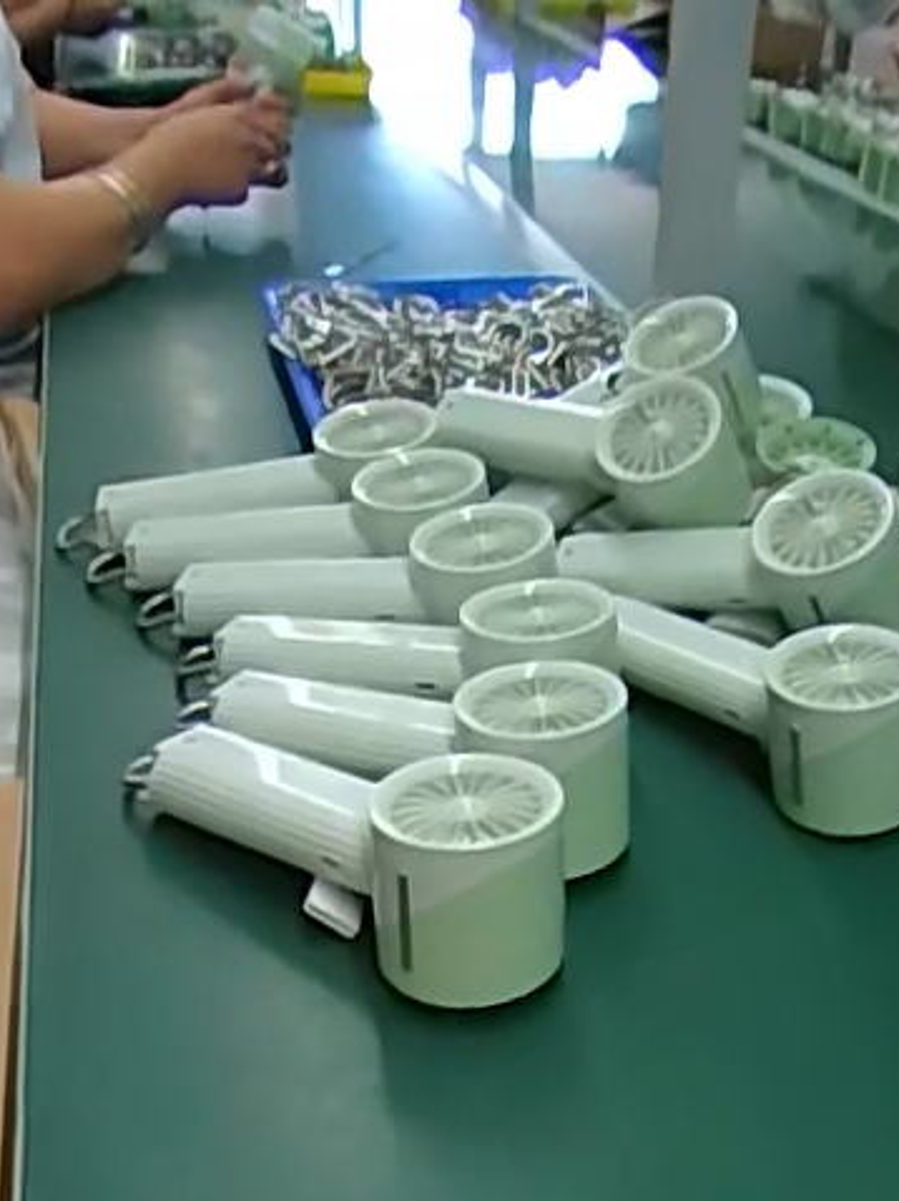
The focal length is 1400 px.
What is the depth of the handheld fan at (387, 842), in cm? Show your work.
Endpoints: (126, 794), (562, 836)
Real size ≈ 15.4 cm
Size in pixels = sqrt((562 - 126)^2 + (836 - 794)^2) = 438 px
Distance = focal length * real size / size in pixels = 1400 * 15.4 / 438 = 49.2 cm
